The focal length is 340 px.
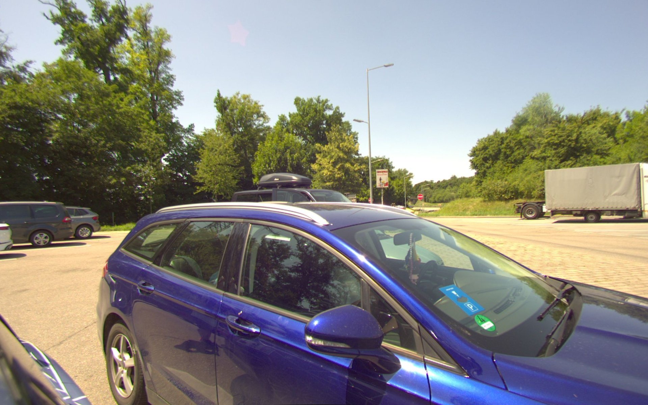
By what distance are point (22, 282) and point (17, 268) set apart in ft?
7.65

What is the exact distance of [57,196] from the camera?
993 inches

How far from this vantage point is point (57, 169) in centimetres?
2355

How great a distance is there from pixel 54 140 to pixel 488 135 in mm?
50947

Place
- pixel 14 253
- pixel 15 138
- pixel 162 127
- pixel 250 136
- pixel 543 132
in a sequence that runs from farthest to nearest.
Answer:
pixel 250 136 → pixel 543 132 → pixel 162 127 → pixel 15 138 → pixel 14 253

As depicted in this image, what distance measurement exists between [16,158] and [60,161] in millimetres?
3792

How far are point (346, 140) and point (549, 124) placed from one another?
1441 inches

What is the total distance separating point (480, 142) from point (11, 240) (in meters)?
53.1

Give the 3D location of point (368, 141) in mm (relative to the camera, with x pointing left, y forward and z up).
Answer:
(-3988, 27149, 4725)

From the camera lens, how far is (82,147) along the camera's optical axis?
2631cm

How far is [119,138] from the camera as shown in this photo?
26.6 metres

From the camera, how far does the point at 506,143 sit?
45.0 metres

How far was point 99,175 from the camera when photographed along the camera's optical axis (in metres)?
24.7

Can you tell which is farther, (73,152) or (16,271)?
(73,152)

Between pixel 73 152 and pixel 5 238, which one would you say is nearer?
pixel 5 238

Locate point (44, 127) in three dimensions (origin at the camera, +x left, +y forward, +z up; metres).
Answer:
(20.82, 25.53, 5.48)

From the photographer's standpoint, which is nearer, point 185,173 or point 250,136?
point 185,173

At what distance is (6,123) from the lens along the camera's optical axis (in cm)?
2121

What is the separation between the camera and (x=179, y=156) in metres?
37.8

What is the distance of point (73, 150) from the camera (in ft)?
81.3

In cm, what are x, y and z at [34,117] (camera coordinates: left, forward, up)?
(2133, 2525, 607)

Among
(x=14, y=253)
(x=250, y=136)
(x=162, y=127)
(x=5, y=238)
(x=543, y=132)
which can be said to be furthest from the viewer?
(x=250, y=136)

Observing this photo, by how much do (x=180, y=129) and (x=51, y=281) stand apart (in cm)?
3982
